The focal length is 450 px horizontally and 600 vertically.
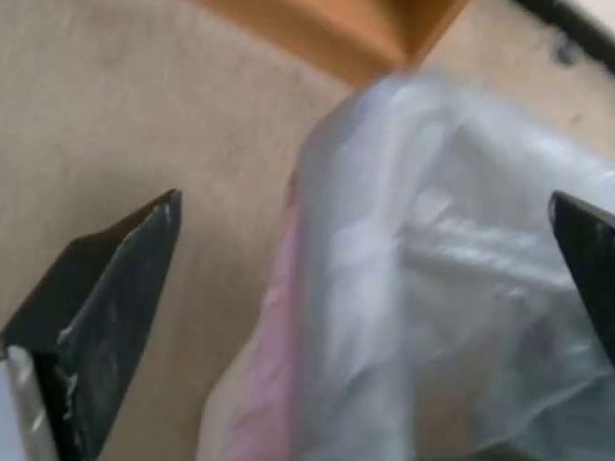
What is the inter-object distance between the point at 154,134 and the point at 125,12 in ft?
0.33

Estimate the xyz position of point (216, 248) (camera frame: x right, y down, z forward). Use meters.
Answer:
(-0.076, 0.011, 0.388)

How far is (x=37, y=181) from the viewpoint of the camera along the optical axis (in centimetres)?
34.6

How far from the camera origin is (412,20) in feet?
1.58

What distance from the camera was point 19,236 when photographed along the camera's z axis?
12.89 inches

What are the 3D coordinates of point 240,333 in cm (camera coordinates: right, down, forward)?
(-5.3, 6.2, 37.4)

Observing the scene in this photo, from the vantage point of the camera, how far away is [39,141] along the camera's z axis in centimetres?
35.6

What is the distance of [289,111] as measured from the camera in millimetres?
467

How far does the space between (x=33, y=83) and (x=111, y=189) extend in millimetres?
92

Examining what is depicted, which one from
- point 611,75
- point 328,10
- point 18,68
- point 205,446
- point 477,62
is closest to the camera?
point 205,446

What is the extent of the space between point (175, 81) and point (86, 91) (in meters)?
0.08

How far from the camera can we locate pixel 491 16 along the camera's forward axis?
725 millimetres

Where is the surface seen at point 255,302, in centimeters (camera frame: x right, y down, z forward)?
(-4.3, 4.5, 38.8)

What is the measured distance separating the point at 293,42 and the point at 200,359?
0.27 meters

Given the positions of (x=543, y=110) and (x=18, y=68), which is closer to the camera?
(x=18, y=68)

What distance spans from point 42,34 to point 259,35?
202 mm

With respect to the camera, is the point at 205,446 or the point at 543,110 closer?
the point at 205,446

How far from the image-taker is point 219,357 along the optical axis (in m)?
0.36

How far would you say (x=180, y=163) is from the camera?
0.40 metres

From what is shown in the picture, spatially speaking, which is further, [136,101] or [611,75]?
[611,75]

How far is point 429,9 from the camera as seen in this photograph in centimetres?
45.5

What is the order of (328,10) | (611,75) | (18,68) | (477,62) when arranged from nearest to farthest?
1. (18,68)
2. (328,10)
3. (477,62)
4. (611,75)

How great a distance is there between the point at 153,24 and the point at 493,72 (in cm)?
50.1
